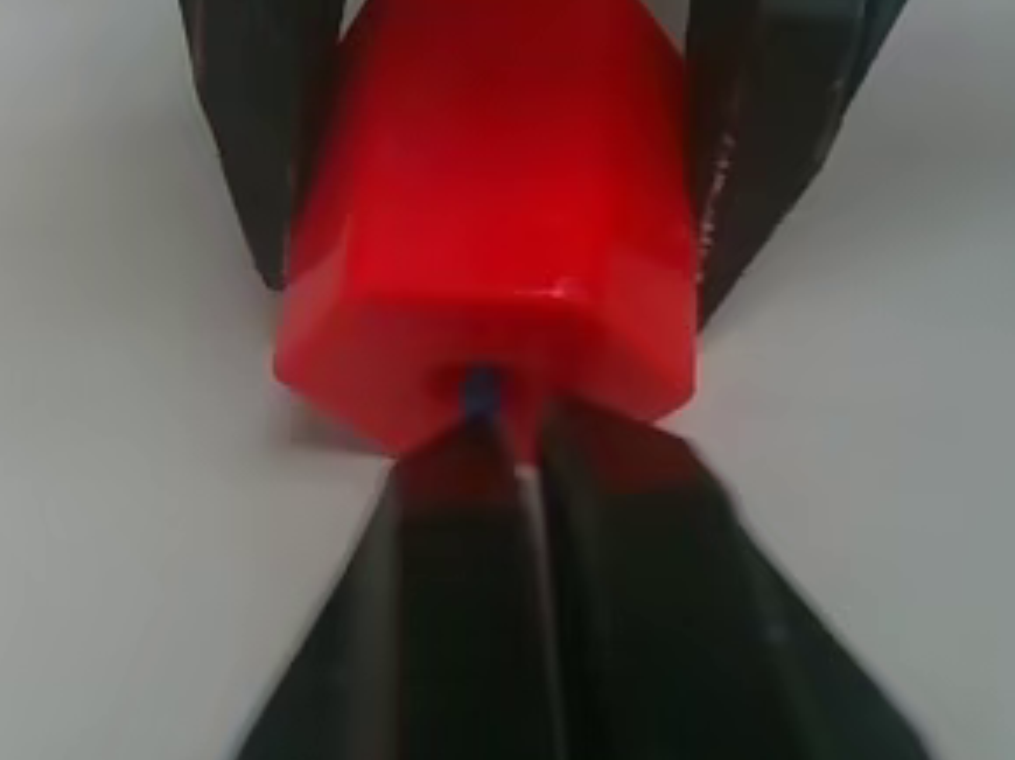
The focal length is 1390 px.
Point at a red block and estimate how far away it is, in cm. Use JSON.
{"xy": [488, 236], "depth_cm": 9.1}
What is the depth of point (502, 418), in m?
0.097
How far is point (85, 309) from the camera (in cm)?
12.2
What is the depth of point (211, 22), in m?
0.100
